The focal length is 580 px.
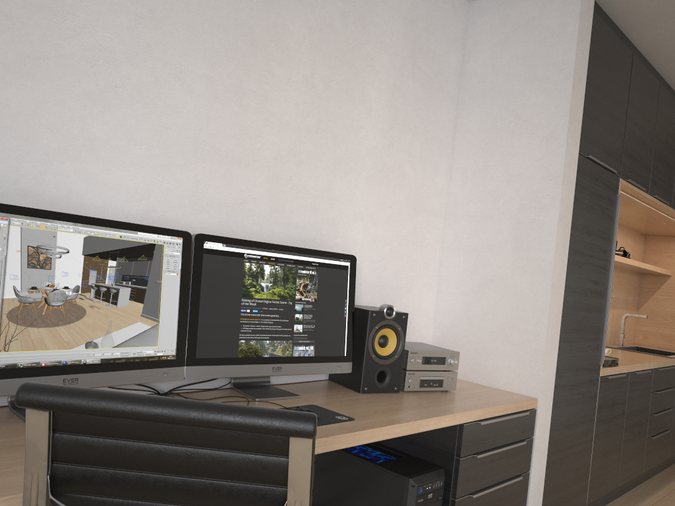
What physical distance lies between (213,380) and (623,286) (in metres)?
4.26

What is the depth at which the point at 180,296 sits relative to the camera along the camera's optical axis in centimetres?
181

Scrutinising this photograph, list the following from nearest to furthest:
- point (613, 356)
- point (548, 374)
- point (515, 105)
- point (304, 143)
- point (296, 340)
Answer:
point (296, 340)
point (304, 143)
point (548, 374)
point (515, 105)
point (613, 356)

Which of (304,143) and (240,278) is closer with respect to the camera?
(240,278)

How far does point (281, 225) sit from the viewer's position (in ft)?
7.36

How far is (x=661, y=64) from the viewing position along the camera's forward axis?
3584mm

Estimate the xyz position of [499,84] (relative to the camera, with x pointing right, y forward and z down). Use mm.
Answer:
(806, 2912, -842)

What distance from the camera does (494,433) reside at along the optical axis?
2337 mm

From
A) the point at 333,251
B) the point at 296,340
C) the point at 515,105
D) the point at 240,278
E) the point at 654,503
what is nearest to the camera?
the point at 240,278

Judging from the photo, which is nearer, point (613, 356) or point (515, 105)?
point (515, 105)

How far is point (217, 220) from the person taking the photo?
2.03 meters

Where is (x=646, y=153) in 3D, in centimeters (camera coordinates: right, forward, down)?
(185, 350, -60)

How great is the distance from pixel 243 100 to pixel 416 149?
1.05 metres

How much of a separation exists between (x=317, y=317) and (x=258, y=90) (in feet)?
2.82

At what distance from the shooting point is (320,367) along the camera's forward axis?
2.18 m

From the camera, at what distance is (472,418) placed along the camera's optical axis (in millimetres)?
2206

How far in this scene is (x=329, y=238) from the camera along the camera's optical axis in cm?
244

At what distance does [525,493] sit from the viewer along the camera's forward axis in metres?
2.59

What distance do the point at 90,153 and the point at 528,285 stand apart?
76.4 inches

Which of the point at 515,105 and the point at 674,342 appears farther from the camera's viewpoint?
the point at 674,342

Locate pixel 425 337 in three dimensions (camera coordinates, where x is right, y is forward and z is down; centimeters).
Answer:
(45, 299, 43)

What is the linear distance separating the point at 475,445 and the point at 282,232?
110cm

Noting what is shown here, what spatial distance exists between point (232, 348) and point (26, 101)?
0.94 metres
